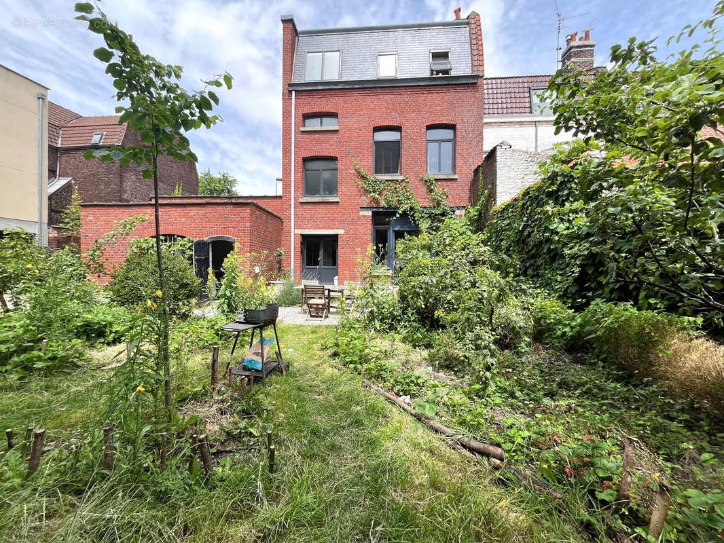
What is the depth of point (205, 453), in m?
1.680
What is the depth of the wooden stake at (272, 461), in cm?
180.7
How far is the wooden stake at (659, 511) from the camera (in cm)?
127.7
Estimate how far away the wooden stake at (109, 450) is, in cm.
157.1
